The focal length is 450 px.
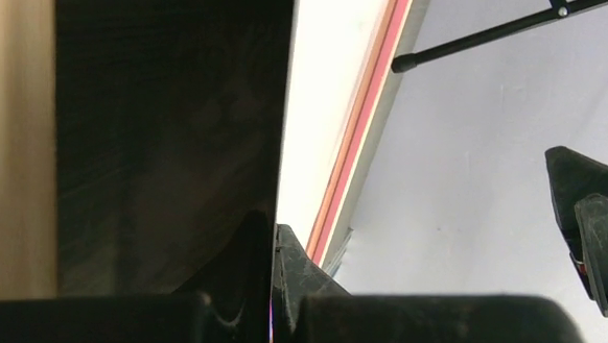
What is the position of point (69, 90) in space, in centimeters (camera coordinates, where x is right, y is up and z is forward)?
(-5.4, 1.9, 10.2)

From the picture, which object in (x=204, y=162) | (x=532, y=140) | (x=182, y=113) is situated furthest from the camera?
(x=532, y=140)

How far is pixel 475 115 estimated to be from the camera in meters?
0.642

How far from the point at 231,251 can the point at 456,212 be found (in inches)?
25.47

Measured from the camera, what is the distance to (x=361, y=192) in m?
0.742

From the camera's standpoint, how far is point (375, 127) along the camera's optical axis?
22.63 inches

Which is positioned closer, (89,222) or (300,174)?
(89,222)

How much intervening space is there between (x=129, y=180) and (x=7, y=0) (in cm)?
8.2

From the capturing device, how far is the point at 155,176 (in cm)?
14.9

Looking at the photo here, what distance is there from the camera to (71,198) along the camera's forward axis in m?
0.116

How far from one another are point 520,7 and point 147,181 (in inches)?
22.64

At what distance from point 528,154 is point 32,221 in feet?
2.177

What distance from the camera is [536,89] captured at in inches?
23.80

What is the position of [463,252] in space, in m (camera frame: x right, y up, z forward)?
(0.250, -0.129, 0.724)

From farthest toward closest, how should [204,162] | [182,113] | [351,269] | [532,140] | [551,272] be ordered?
[351,269], [551,272], [532,140], [204,162], [182,113]

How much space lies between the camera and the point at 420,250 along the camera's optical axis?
74.9cm

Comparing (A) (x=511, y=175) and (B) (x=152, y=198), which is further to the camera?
(A) (x=511, y=175)

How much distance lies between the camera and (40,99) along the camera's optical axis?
71 mm

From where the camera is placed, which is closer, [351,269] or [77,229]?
[77,229]

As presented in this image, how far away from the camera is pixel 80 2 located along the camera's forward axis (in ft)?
0.312

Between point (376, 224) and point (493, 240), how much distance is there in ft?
0.586

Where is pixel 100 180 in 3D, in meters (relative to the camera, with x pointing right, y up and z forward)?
(-0.057, -0.003, 0.124)

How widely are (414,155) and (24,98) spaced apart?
0.659 metres
